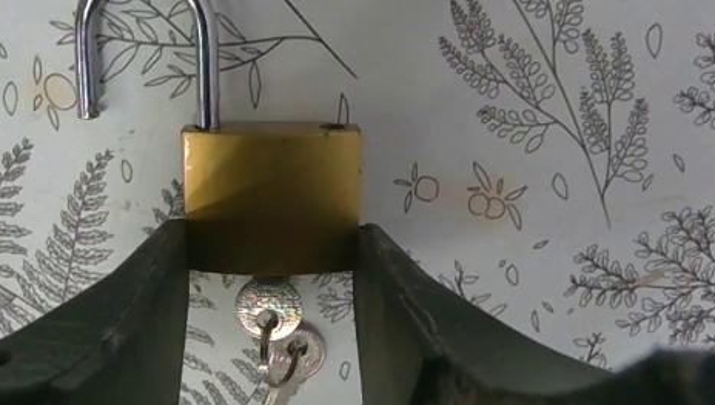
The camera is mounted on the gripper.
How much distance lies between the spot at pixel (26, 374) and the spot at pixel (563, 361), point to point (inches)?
~2.3 inches
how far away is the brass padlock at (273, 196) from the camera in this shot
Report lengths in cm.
~13.7 centimeters
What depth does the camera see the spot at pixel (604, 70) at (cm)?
~15.0 centimeters
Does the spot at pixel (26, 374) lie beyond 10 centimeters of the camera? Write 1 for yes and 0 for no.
0
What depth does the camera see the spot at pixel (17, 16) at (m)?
~0.129 meters
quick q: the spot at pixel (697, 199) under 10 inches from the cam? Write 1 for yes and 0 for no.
1
